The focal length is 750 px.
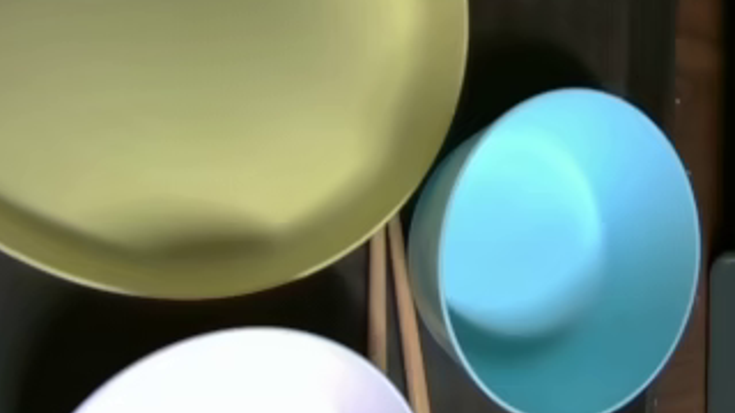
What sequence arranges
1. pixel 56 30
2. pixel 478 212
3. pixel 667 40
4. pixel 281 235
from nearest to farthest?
pixel 56 30, pixel 281 235, pixel 478 212, pixel 667 40

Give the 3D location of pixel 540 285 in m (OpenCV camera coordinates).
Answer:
(0.074, 0.034, 0.309)

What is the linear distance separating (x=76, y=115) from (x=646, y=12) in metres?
0.240

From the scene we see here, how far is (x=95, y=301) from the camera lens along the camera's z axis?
241 mm

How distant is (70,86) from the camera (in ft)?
0.775

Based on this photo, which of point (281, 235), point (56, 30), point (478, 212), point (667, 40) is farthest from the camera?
point (667, 40)

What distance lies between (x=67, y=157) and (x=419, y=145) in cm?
11.1

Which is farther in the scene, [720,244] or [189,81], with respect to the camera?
[720,244]

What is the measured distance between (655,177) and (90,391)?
0.215 meters

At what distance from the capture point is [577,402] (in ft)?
0.894

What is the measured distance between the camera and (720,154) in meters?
0.354

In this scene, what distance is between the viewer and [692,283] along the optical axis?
0.925 ft

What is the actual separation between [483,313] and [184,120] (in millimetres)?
134

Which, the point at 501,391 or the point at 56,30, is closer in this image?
the point at 56,30

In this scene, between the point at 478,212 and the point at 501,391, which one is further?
the point at 478,212

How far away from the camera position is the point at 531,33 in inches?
12.08

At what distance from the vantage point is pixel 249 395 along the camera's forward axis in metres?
0.256

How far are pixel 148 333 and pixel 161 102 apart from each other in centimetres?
7.4

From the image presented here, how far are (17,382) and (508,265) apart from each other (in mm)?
179

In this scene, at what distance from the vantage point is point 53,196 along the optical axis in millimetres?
233

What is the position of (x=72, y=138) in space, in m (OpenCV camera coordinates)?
(-0.087, -0.019, 0.236)

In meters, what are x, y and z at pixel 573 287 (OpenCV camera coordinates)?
(0.089, 0.035, 0.313)

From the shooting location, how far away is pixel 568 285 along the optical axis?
1.028 feet
